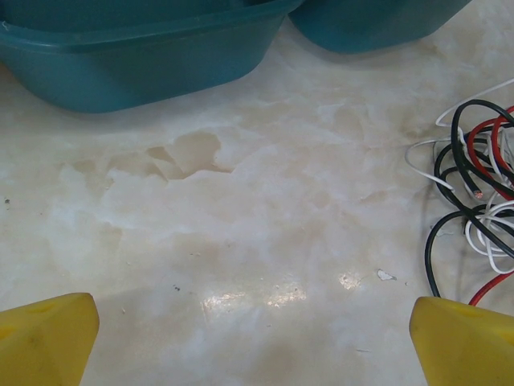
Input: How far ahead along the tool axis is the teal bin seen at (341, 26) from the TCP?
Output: 145 millimeters along the approach axis.
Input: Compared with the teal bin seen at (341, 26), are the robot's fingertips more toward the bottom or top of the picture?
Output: The robot's fingertips are nearer the bottom of the picture than the teal bin seen at (341, 26).
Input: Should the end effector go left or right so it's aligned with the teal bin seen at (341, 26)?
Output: Confirmed: right.
